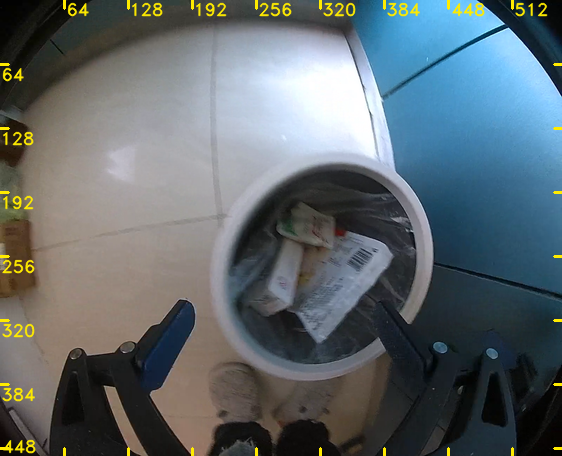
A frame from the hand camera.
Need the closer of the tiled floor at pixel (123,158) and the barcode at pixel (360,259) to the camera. the barcode
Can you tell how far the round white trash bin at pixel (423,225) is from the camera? 20.5 centimetres
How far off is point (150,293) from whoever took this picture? 41.8 centimetres
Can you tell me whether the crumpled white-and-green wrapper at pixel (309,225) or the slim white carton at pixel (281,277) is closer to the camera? the slim white carton
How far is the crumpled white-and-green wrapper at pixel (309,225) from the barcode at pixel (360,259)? 9.5 centimetres
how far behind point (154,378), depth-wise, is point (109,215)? 32.0 centimetres
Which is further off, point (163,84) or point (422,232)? point (163,84)
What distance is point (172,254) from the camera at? 42.4 centimetres
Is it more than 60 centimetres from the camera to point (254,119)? no
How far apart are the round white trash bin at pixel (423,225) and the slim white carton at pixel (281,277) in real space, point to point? 18.4 centimetres
